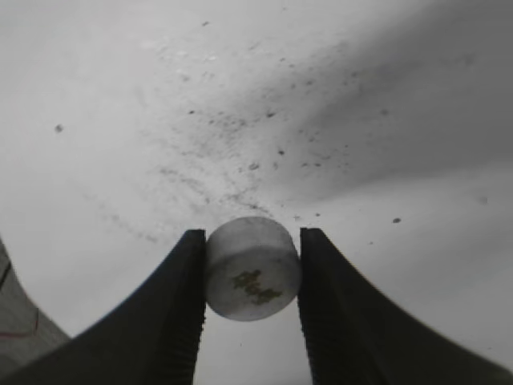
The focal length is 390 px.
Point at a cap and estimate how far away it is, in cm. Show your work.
Position in the image: (251, 269)
Edge pixels: (253, 216), (253, 321)
Size in the image = 321 - 216 = 105 px
Actual size ≈ 2.9 cm
Distance = focal length * actual size / size in the image = 390 * 2.9 / 105 = 10.8 cm
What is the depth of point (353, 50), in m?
0.124
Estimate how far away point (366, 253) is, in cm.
16.0
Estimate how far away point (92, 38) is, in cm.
13.8
